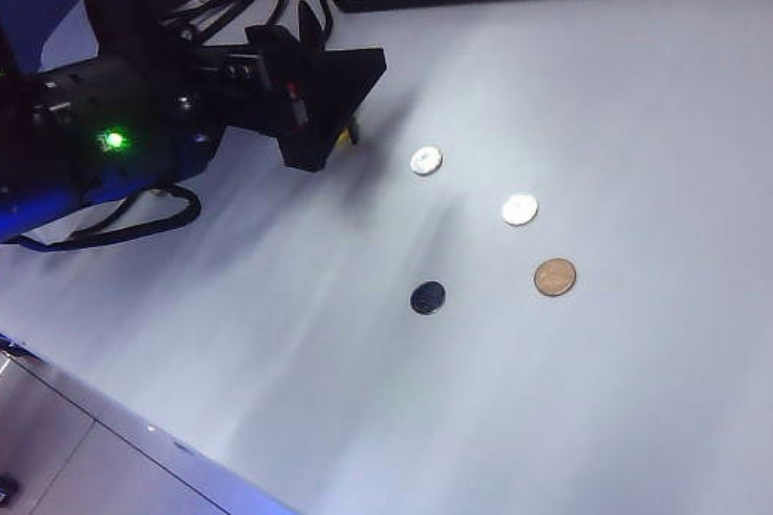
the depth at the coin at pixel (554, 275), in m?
About 0.320 m.

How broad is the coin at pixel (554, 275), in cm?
Best guess: 2.0 cm.

